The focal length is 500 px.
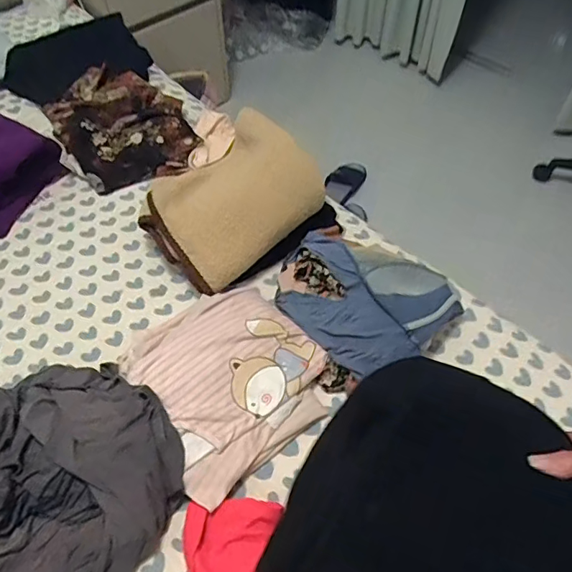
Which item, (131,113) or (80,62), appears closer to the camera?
(131,113)

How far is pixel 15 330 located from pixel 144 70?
788mm

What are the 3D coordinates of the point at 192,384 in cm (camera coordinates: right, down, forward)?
(-14.1, 14.9, 75.0)

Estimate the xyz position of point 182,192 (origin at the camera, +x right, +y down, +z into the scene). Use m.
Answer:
(-0.189, -0.172, 0.916)

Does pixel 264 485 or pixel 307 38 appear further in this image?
pixel 307 38

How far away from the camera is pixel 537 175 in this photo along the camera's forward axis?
6.696ft

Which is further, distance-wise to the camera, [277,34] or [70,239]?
[277,34]

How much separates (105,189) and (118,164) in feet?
0.211

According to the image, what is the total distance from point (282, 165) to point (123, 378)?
0.445 metres

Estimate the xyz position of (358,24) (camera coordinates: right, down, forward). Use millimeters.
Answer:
(351, -1271, 2427)

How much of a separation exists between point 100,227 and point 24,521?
56.6 cm

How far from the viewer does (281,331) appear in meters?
0.794

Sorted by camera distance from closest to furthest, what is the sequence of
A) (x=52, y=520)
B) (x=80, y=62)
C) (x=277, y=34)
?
1. (x=52, y=520)
2. (x=80, y=62)
3. (x=277, y=34)

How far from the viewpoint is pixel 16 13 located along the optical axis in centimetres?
154.0

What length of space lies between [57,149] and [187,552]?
34.07 inches

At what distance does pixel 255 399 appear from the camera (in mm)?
748

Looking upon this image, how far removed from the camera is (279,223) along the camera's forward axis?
889mm

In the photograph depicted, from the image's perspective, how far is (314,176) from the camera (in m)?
0.913

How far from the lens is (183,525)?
2.205 ft

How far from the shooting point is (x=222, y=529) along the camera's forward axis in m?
0.641

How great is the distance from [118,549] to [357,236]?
0.668m

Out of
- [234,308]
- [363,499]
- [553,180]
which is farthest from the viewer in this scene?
[553,180]

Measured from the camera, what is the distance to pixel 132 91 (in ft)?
3.880
